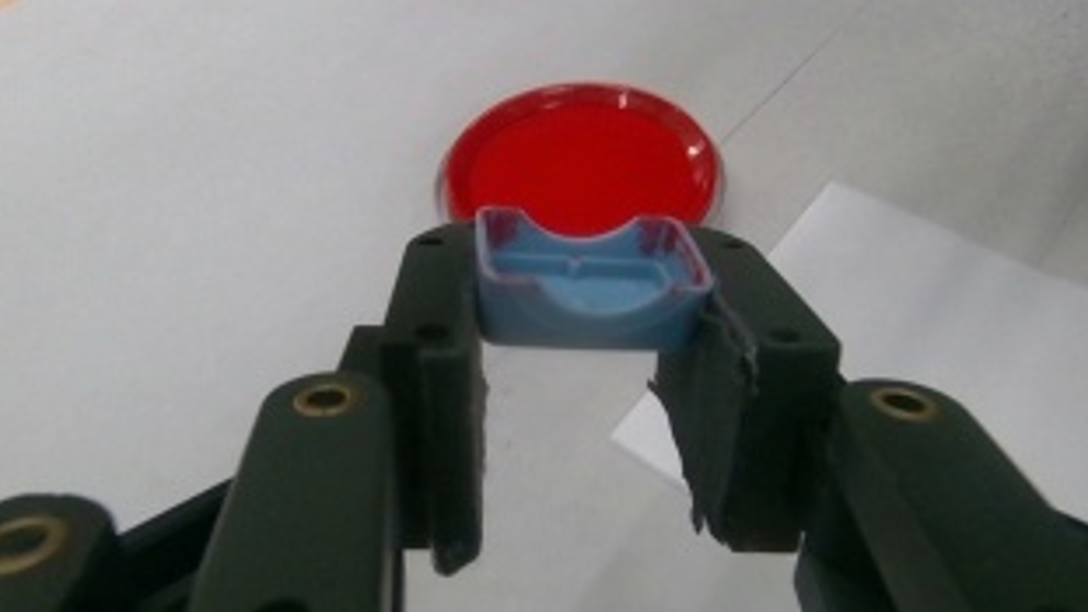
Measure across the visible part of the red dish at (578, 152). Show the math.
Real span ≈ 7.6 cm
Edges: (446, 159), (718, 159)
Apparent span = 718 - 446 = 272 px
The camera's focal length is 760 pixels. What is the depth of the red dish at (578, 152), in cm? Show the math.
Depth = focal length × real span / apparent span = 760 × 7.6 / 272 = 21.2 cm
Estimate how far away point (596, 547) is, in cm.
16.2
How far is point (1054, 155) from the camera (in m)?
0.22
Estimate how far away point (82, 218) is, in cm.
23.9
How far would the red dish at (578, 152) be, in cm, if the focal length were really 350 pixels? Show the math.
Depth = focal length × real span / apparent span = 350 × 7.6 / 272 = 9.8 cm
